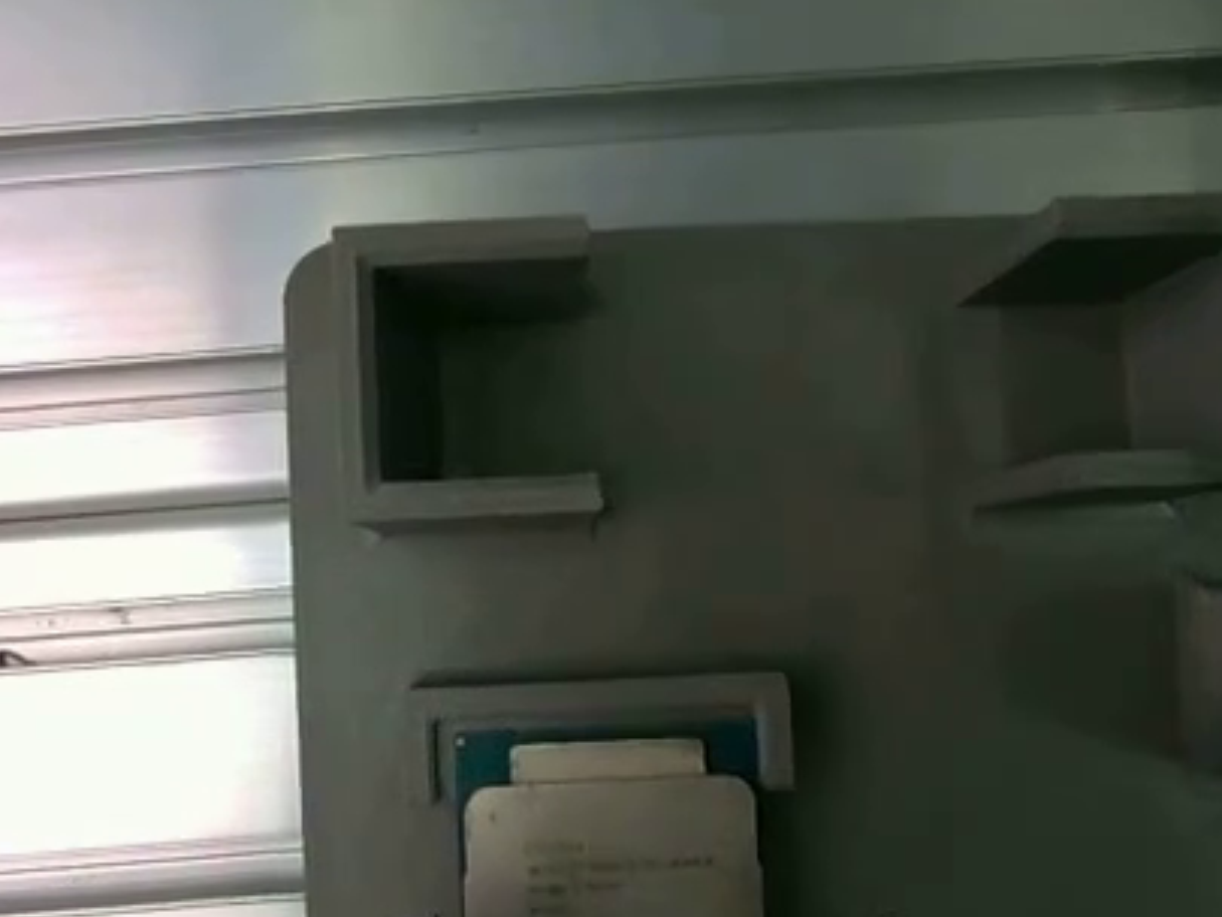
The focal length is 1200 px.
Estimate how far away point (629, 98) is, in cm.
20.0
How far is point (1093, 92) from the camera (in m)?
0.202
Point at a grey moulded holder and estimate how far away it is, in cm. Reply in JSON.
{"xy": [1154, 324], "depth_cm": 18.2}
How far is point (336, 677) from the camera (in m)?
0.188
